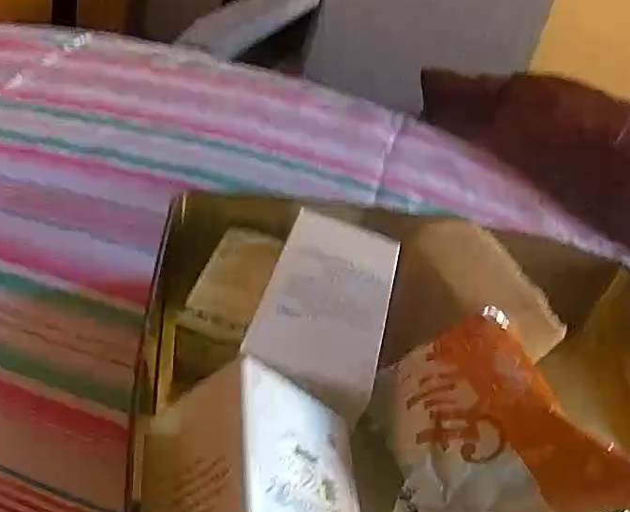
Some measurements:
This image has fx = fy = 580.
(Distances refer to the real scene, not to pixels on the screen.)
<question>Point 62,267 is how far from point 9,330? Round it.</question>
<answer>2 in</answer>
<question>Would you say point 241,415 sits under 10 in away from the camera? (yes/no)</question>
<answer>yes</answer>
<question>When you look at this picture and think about how far things are from the camera, which would you say is nearer, point 184,334 or point 2,153?</question>
<answer>point 184,334</answer>
<question>How far away does point 62,267 sit from the point where this was shot? Round it.</question>
<answer>11 in</answer>
<question>Point 162,16: more than 100 in from the lens or not? (yes/no)</question>
<answer>no</answer>
<question>is point 9,330 further away than 5 in from cam
(yes/no)</question>
<answer>yes</answer>
<question>How far does point 570,271 lie from the point of view of this shot? Round it.</question>
<answer>13 in</answer>
